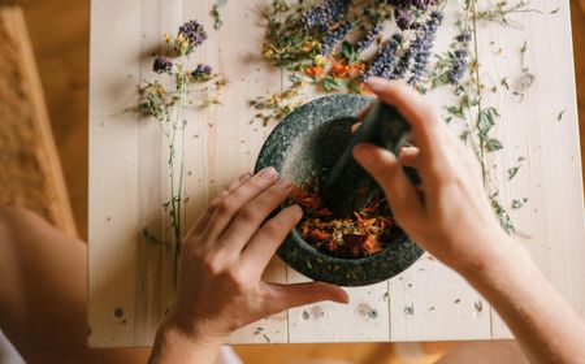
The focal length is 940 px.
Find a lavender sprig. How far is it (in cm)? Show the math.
Position in the image: (424, 46)
Edges: (412, 83), (436, 11)
Apparent size = √((436 - 412)² + (83 - 11)²) = 76 px
Real size ≈ 7.3 cm
Distance = focal length × real size / apparent size = 940 × 7.3 / 76 = 90.3 cm
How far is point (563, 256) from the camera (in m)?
0.898
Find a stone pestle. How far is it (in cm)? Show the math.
Position in the image: (351, 173)
Edges: (333, 212), (395, 111)
Apparent size = √((395 - 333)² + (212 - 111)²) = 119 px
Real size ≈ 9.5 cm
Distance = focal length × real size / apparent size = 940 × 9.5 / 119 = 75.0 cm
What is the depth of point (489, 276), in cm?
71.5
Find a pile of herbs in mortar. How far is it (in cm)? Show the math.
Position in the image: (343, 230)
Edges: (290, 202), (390, 241)
Apparent size = √((390 - 290)² + (241 - 202)²) = 107 px
Real size ≈ 9.3 cm
Distance = focal length × real size / apparent size = 940 × 9.3 / 107 = 81.7 cm
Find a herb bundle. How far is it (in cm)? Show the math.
Position in the image: (174, 113)
Edges: (177, 261), (187, 22)
Apparent size = √((187 - 177)² + (261 - 22)²) = 239 px
Real size ≈ 23.1 cm
Distance = focal length × real size / apparent size = 940 × 23.1 / 239 = 90.9 cm
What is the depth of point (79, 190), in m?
1.205
